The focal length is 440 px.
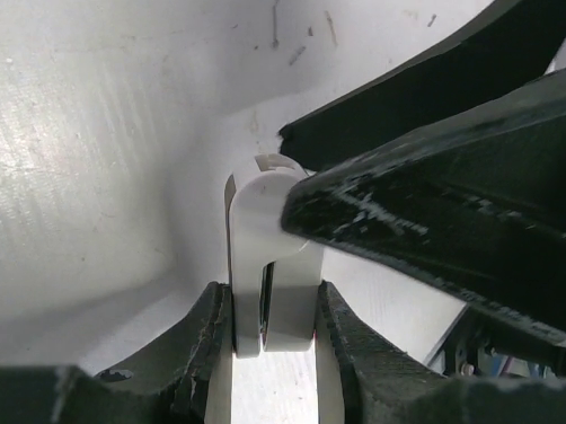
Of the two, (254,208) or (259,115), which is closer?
(254,208)

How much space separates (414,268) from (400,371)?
0.130ft

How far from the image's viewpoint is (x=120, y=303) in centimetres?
13.3

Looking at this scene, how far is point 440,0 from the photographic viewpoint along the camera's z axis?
290 mm

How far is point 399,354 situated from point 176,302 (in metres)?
0.09

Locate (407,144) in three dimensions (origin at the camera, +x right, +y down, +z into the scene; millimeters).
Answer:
(28, -15, 100)

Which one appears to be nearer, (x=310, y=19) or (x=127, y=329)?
(x=127, y=329)

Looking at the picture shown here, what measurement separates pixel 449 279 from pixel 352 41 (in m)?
0.15

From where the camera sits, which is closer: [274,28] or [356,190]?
[356,190]

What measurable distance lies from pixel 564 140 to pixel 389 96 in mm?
60

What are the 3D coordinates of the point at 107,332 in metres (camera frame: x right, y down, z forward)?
(-0.053, 0.036, 0.131)

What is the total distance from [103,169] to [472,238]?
0.10 m

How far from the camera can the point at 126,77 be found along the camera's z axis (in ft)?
0.43

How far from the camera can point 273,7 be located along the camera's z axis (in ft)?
0.57

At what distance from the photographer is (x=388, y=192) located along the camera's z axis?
102 millimetres

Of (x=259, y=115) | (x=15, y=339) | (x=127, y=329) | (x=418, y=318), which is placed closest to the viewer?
(x=15, y=339)

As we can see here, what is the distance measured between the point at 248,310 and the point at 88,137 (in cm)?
6.7

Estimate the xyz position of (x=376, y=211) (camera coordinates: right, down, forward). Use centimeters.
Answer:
(2.2, 0.0, 10.4)

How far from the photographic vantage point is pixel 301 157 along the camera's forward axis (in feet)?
0.50

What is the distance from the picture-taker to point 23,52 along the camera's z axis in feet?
0.36

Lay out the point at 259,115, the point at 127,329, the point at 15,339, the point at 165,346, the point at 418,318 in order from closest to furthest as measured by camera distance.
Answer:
the point at 165,346, the point at 15,339, the point at 127,329, the point at 259,115, the point at 418,318

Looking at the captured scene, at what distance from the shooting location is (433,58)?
14.0 centimetres

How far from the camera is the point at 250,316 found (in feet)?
0.43
